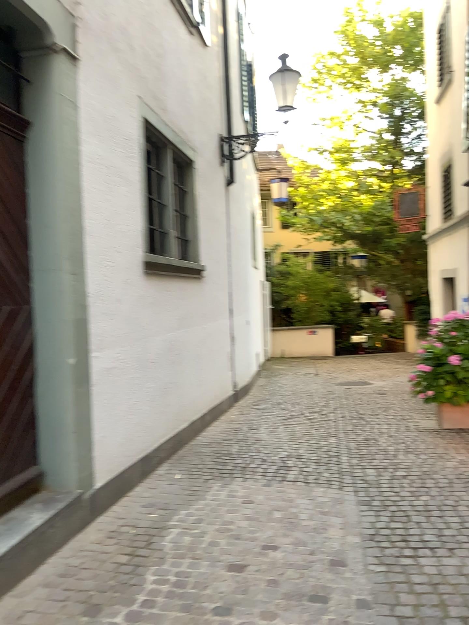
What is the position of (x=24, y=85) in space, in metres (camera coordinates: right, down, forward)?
(-1.25, -1.31, 3.12)

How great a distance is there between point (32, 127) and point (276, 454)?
3.38 metres

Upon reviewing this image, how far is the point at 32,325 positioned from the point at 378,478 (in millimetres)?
2830

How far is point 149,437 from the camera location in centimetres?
454

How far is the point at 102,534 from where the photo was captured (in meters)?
3.06

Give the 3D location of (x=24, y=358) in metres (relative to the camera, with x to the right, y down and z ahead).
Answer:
(-1.25, 0.32, 3.13)

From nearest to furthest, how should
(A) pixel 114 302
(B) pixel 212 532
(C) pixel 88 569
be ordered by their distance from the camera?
(C) pixel 88 569 → (B) pixel 212 532 → (A) pixel 114 302

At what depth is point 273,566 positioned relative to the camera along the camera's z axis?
2.70 metres

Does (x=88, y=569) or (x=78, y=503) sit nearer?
(x=88, y=569)

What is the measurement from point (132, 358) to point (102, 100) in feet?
6.49

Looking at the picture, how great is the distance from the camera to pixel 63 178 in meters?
3.21

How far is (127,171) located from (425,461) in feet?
11.6

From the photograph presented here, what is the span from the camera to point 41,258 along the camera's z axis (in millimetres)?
3135

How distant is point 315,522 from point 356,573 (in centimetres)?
64

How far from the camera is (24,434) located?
3.11m

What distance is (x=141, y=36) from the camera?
4723 mm

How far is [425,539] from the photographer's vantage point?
299 centimetres

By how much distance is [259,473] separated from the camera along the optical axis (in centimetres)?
427

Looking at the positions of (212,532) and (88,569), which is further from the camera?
(212,532)

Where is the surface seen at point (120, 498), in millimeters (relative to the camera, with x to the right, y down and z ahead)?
(-797, 1348, 3660)

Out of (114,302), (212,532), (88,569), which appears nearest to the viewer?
(88,569)

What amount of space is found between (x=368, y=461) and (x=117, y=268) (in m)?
2.71
